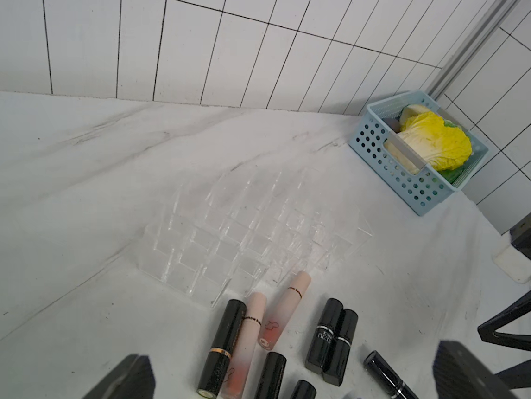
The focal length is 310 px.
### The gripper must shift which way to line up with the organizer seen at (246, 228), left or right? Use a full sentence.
To line up with the organizer seen at (246, 228), the gripper must shift left.

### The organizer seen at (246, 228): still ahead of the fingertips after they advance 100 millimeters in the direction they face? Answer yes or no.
Yes

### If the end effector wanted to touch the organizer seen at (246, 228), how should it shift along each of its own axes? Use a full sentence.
The gripper should go 36 millimeters to the left, 130 millimeters down and 261 millimeters forward.

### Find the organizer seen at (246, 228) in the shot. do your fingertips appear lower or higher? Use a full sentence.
The fingertips are lower in the shot.

